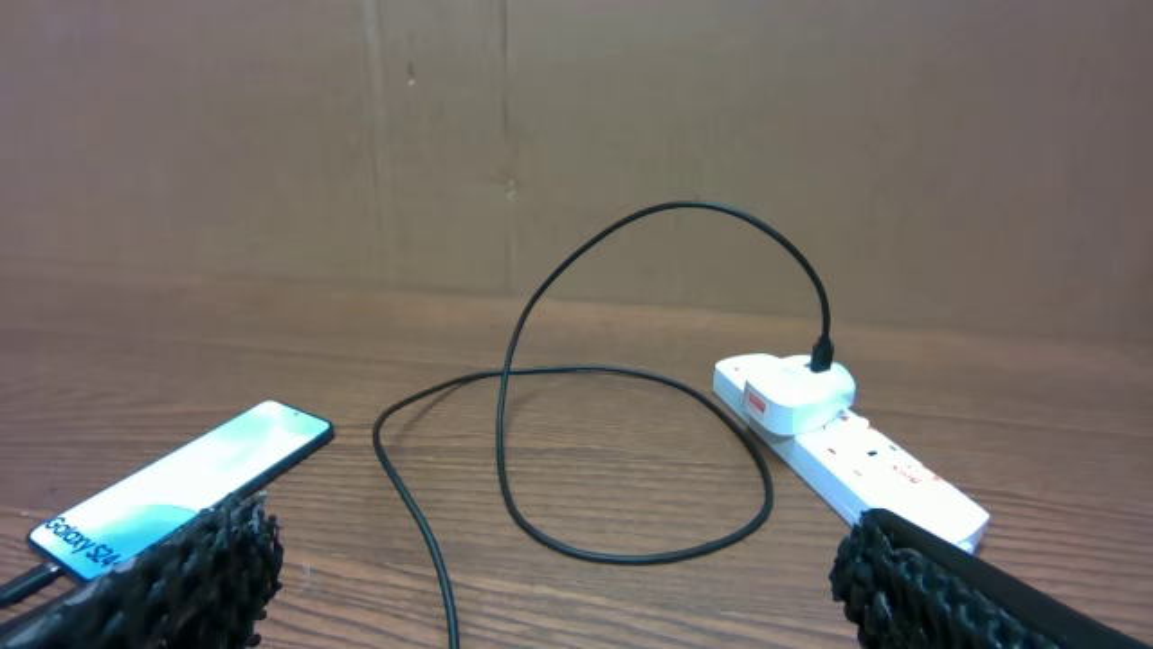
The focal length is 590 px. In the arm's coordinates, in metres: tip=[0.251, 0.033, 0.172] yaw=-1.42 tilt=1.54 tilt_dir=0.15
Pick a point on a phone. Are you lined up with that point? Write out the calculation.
Phone: pixel (254, 447)
Spot straight below the gripper: below the picture
Gap right in the picture: about -0.214 m
Gap up in the picture: about 0.244 m
Picture right, in the arm's axes = (cos(yaw), sin(yaw)) = (cos(-1.42), sin(-1.42)) = (0.150, -0.989)
Picture up, in the arm's axes = (-sin(yaw), cos(yaw)) = (0.989, 0.150)
Move = gap right * picture right + gap up * picture up = -0.214 * (0.150, -0.989) + 0.244 * (0.989, 0.150) = (0.209, 0.248) m
New position = tip + move = (0.251, 0.033) + (0.209, 0.248) = (0.460, 0.281) m
Length of the move = sqrt(0.209^2 + 0.248^2) = 0.324 m
Lined up (within 0.02 m)? 0.324 >= 0.02, so no
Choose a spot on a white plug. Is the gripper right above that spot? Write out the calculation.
White plug: pixel (789, 402)
Spot straight below the gripper: below the picture
Gap right in the picture: about 0.139 m
Gap up in the picture: about 0.241 m
Picture right, in the arm's axes = (cos(yaw), sin(yaw)) = (cos(-1.42), sin(-1.42)) = (0.150, -0.989)
Picture up, in the arm's axes = (-sin(yaw), cos(yaw)) = (0.989, 0.150)
Move = gap right * picture right + gap up * picture up = 0.139 * (0.150, -0.989) + 0.241 * (0.989, 0.150) = (0.259, -0.101) m
New position = tip + move = (0.251, 0.033) + (0.259, -0.101) = (0.510, -0.068) m
Length of the move = sqrt(0.259^2 + (-0.101)^2) = 0.278 m
Lined up (within 0.02 m)? 0.278 >= 0.02, so no
